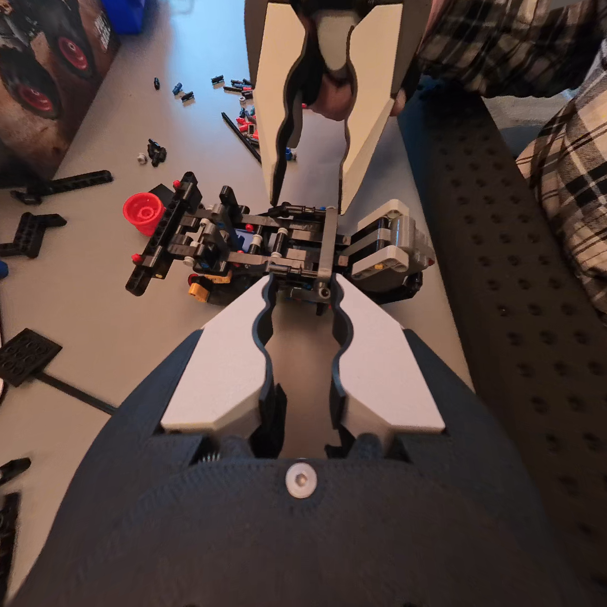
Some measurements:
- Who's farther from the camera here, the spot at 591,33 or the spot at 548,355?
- the spot at 591,33
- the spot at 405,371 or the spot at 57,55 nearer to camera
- the spot at 405,371
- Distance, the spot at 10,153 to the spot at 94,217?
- 75 millimetres
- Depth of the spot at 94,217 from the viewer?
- 232 millimetres
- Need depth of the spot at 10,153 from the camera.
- 214 millimetres
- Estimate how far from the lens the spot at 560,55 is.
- 225 millimetres
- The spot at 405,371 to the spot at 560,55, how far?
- 342 millimetres
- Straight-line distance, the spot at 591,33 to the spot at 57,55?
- 484 millimetres
